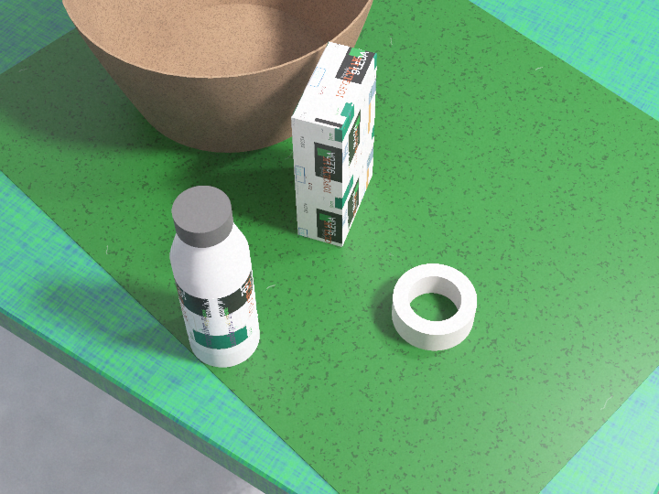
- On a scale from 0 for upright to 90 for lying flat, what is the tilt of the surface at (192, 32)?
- 90°
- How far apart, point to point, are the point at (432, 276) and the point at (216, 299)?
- 14.4 cm
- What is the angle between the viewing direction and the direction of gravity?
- 35°
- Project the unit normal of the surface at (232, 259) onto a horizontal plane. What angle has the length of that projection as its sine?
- 72°
